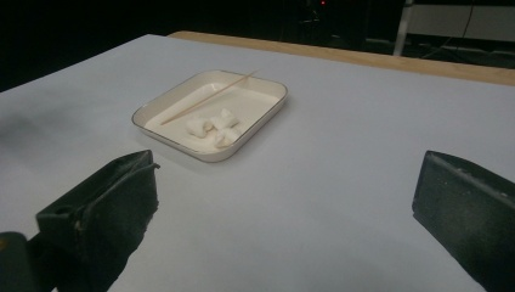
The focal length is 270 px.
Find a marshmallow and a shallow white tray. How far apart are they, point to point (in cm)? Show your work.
Marshmallow: pixel (199, 124), depth ≈ 29.6 cm
Shallow white tray: pixel (254, 99), depth ≈ 34.4 cm
Offset in the image plane ≈ 7.1 cm
Depth offset = 34.4 − 29.6 = 4.8 cm
Total distance = √(offset in the image plane² + depth offset²) = √(7.1² + 4.8²) = 8.6 cm
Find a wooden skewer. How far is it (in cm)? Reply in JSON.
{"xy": [213, 94], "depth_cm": 36.7}
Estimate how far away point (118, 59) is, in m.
0.535
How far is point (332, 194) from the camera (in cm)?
21.6
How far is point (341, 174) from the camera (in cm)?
23.0
